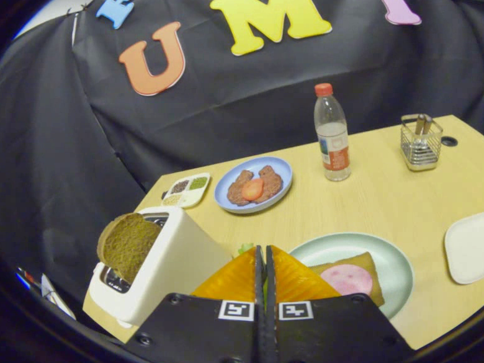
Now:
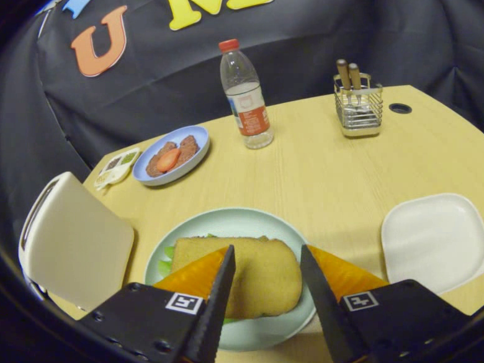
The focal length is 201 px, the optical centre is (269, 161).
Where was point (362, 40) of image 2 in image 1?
[409, 70]
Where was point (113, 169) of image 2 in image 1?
[182, 193]
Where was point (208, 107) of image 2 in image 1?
[272, 135]
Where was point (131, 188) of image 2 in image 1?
[212, 213]
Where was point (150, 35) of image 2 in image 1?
[209, 57]
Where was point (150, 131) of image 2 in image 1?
[213, 156]
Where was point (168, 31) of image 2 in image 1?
[229, 55]
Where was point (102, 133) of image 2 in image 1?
[157, 152]
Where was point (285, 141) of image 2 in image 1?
[362, 174]
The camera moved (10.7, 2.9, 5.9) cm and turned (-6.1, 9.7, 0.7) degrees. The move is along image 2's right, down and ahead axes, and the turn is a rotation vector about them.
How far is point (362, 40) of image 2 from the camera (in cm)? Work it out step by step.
Same point in image 1: (409, 70)
Lens distortion: too large to triangulate
Depth ~ 51.2 cm
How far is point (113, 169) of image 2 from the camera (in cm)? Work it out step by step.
Same point in image 1: (182, 193)
Lens distortion: too large to triangulate
Depth ~ 46.3 cm
